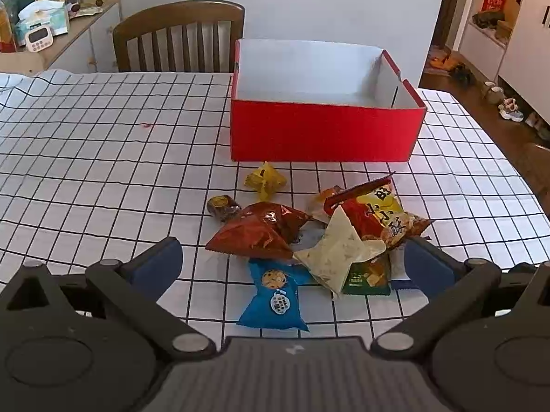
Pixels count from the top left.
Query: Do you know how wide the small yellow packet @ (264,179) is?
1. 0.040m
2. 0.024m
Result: 1
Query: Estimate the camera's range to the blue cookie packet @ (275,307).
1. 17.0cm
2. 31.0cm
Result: 2
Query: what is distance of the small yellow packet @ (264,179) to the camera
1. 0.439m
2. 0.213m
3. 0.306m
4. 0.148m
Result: 1
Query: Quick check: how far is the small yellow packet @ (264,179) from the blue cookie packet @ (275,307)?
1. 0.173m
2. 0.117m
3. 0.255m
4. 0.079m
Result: 1
